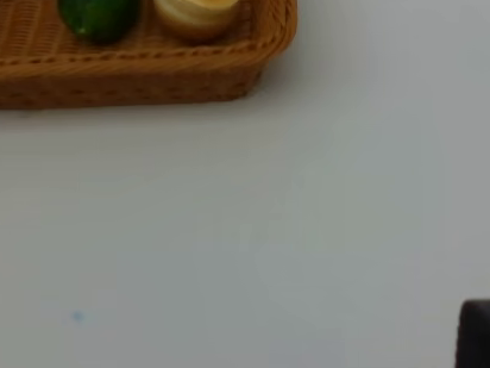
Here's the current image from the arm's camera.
> What advance is still needed to bring the fingertips level with the tan basket seen at (96,92) (meters)?
0.415
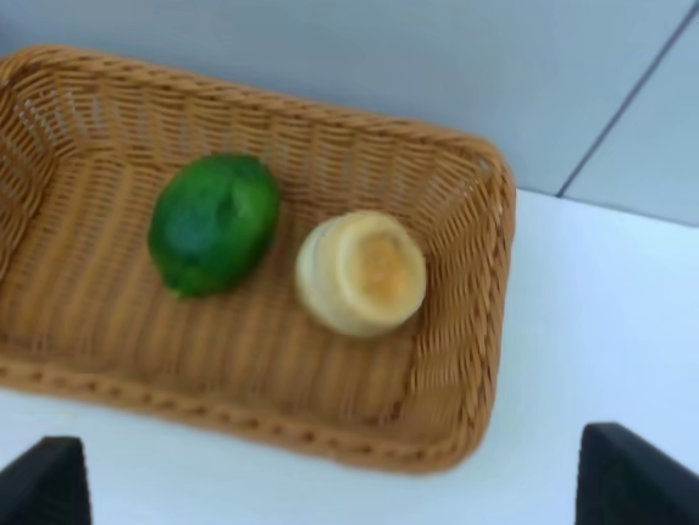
> What advance is still needed to bring the fingertips level with the tan basket seen at (225,404) (meters)?
0.193
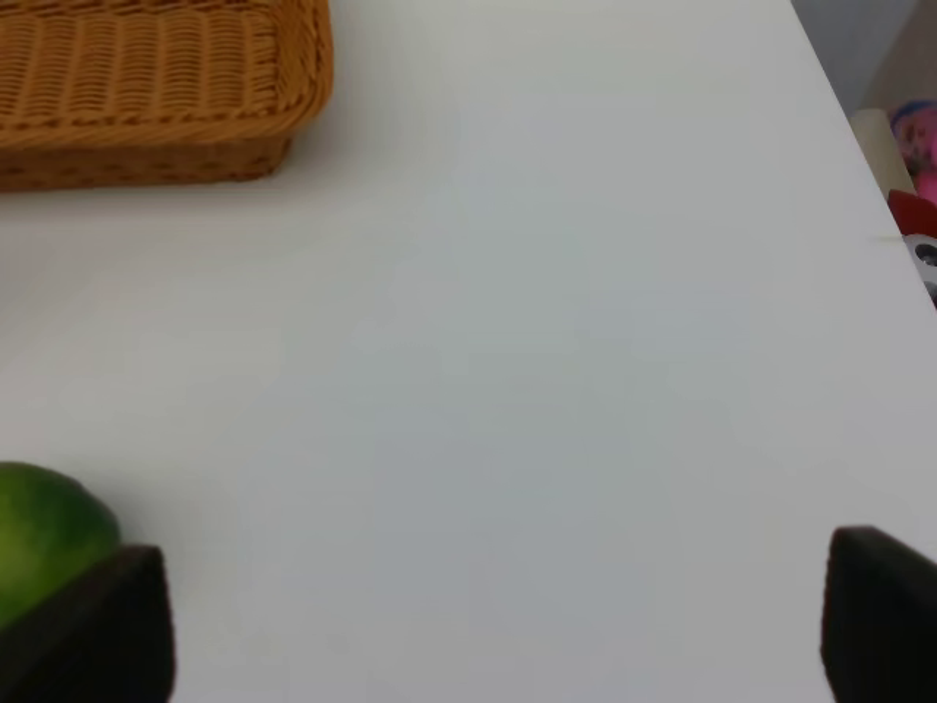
> What advance is still needed to bring the fingertips level with the lime-like fruit seen at (44,544) (meters)?
0.167
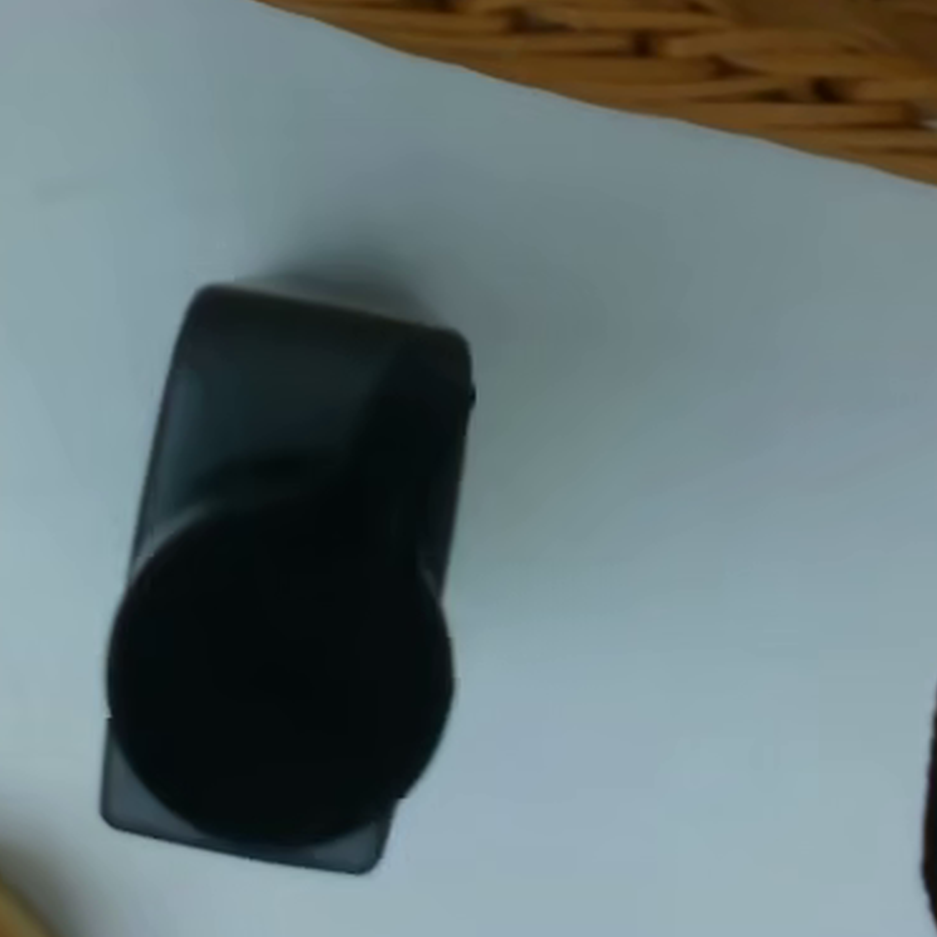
> What advance is still needed to bring the fingertips level with the dark green bottle seen at (285,585) (meters)?
0.024
